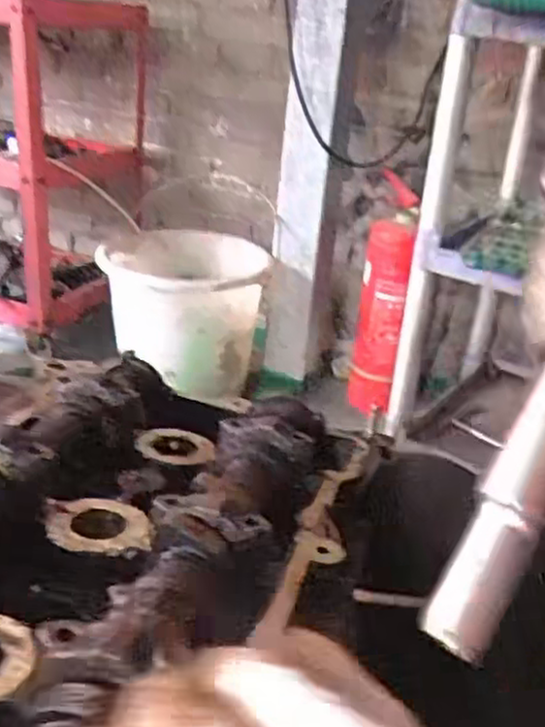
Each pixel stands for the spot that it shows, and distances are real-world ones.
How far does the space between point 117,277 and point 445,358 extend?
787 millimetres

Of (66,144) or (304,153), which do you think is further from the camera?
(66,144)

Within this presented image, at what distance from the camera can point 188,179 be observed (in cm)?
183.0

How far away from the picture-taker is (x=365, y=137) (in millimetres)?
1844

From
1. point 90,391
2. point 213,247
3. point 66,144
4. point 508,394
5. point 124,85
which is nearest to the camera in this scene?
point 90,391

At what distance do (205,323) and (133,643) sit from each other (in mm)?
1280

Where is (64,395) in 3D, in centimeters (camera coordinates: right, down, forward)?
(-10.9, 1.6, 39.0)

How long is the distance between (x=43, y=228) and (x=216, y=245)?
14.90 inches

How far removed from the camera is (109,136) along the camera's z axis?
1999 mm

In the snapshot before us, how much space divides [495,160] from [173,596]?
5.457 feet

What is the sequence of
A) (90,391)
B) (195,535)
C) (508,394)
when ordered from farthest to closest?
(508,394)
(90,391)
(195,535)

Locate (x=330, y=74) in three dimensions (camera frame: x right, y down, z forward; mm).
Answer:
(138, -687, 1702)

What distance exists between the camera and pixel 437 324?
1653 millimetres

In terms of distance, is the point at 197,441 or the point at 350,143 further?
the point at 350,143

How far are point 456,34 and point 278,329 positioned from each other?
0.83 meters

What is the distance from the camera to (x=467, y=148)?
5.471 ft

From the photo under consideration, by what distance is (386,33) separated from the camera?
5.925 ft

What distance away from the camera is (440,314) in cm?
163.9

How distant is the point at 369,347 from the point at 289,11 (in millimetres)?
1179

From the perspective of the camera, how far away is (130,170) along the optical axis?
1862 mm

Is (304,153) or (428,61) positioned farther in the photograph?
(428,61)

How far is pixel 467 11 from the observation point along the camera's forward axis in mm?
1105

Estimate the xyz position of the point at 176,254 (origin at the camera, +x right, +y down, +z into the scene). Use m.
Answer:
(-0.218, -0.248, 1.658)
